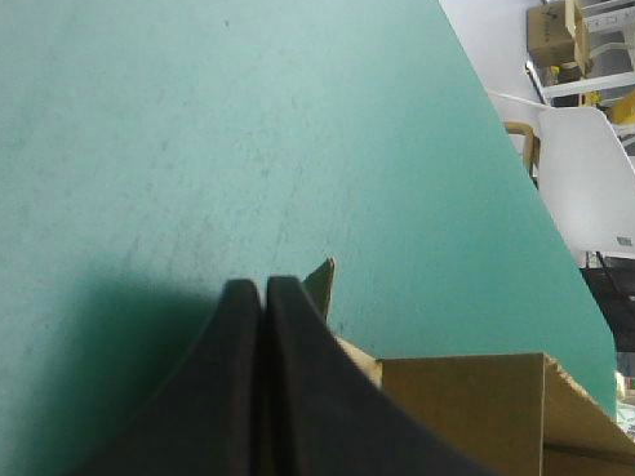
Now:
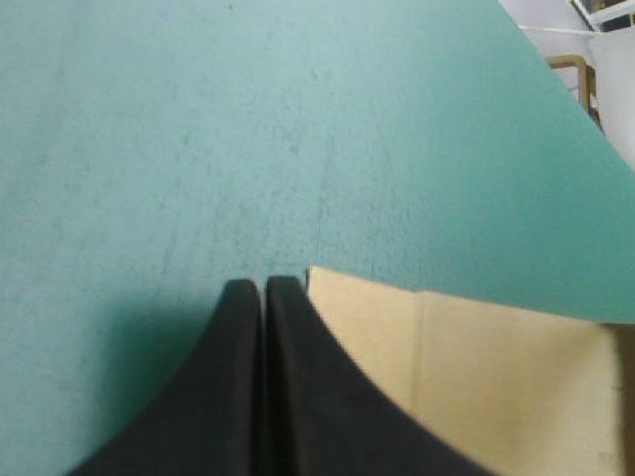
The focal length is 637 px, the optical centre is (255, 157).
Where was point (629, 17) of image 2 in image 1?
[578, 97]
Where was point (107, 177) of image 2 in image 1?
[82, 170]
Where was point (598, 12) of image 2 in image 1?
[551, 87]
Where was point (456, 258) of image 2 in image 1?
[397, 302]
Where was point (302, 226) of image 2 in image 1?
[260, 249]
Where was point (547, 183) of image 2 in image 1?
[489, 243]
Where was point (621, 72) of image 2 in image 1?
[565, 148]
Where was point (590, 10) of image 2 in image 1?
[544, 84]
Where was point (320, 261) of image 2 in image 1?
hidden
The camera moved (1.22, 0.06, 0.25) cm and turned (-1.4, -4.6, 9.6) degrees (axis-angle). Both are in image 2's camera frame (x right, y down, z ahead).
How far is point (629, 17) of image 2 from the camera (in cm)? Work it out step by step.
In image 1: (578, 97)
Lens distortion: small
Corrected for the turn = (578, 97) rotated by (1.4, 4.6, -9.6) degrees = (629, 18)
Disparity in y = 18 - 17 = 1 px, too small to triangulate
Depth ≈ 329.9 cm
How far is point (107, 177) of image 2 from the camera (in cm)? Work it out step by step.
In image 1: (82, 170)
Lens distortion: small
Corrected for the turn = (82, 170) rotated by (1.4, 4.6, -9.6) degrees = (139, 178)
Disparity in x = 139 - 107 = 32 px
Pixels from centre = 139 - 255 = -116 px
Depth = (focal length · move right - pixels from centre · move ahead) / disparity = (637 · 1.22 - (-116) · 0.25) / 32 = (777.14 - (-29)) / 32 = 806.14 / 32 = 25.2 cm
